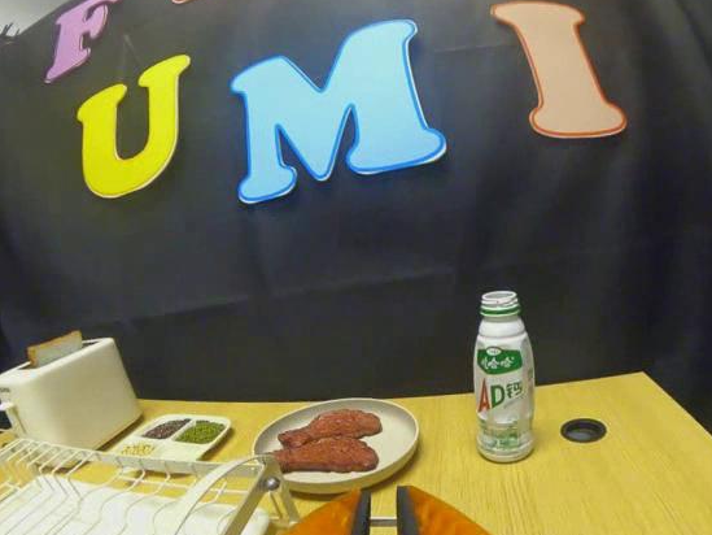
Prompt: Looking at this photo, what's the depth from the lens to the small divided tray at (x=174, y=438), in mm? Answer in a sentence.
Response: The depth of the small divided tray at (x=174, y=438) is 505 millimetres.

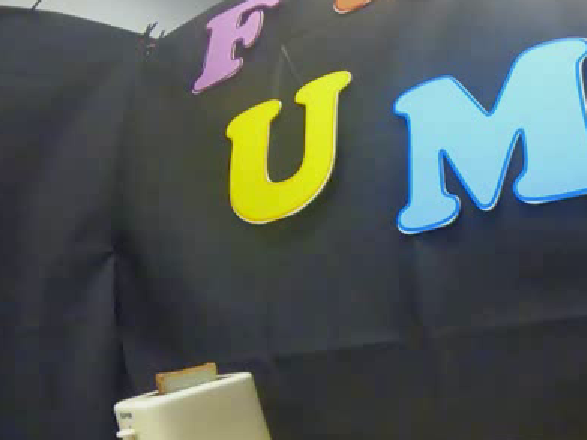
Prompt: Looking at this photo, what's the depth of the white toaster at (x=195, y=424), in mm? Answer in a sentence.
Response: The depth of the white toaster at (x=195, y=424) is 611 millimetres.

